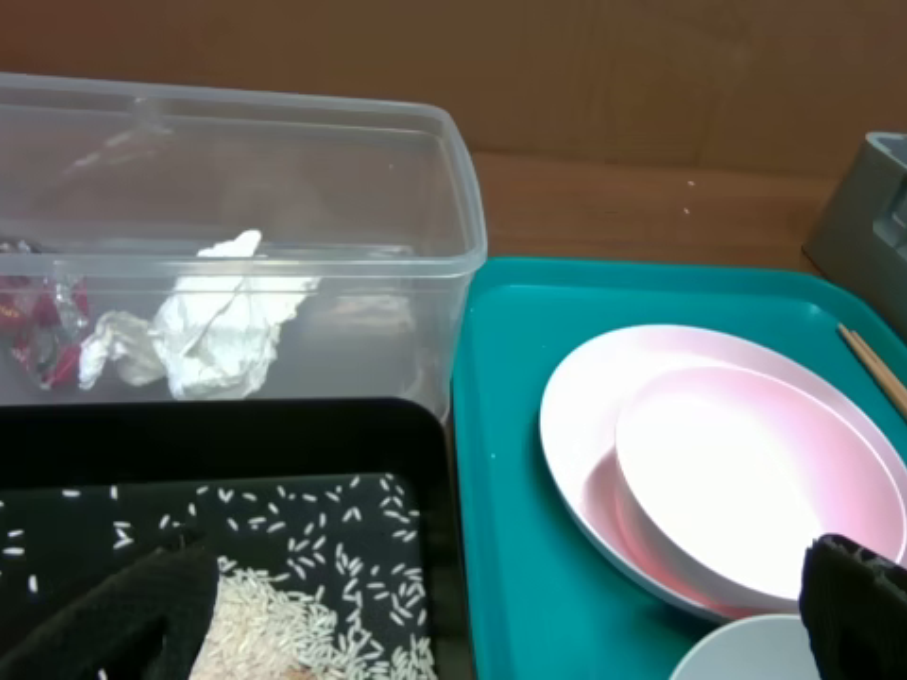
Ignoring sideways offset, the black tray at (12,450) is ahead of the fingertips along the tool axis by thirteen centimetres.
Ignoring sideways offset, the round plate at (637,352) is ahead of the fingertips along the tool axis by twenty-five centimetres.
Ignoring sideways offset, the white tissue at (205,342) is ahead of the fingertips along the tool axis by sixteen centimetres.
